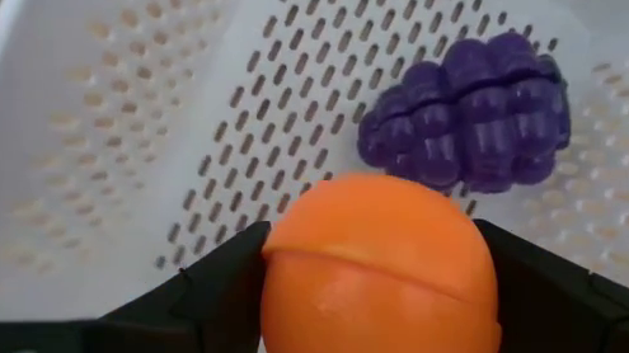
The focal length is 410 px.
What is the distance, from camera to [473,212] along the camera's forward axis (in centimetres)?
15.9

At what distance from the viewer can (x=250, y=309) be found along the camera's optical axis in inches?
3.22

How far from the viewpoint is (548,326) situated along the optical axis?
69 mm

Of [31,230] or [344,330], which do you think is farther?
[31,230]

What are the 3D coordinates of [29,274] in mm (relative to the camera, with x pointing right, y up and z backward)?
(-73, -25, -107)

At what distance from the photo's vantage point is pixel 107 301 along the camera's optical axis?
139 mm

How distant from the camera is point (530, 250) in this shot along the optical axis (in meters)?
0.082

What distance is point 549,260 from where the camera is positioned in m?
0.077

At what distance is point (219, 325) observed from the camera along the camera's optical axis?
0.066 metres

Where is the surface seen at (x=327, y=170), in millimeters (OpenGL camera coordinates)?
(5, 2, -157)

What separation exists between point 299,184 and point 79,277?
7.8 centimetres

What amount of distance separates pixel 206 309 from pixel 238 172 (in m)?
0.100

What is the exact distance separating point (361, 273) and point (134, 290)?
0.109 metres

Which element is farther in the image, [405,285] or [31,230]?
[31,230]

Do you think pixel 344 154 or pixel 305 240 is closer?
pixel 305 240

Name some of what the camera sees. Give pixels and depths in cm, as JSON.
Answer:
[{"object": "round bright orange toy ball", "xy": [376, 279], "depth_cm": 7.4}]

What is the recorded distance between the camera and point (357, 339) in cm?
7.3

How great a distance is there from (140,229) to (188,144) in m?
0.036
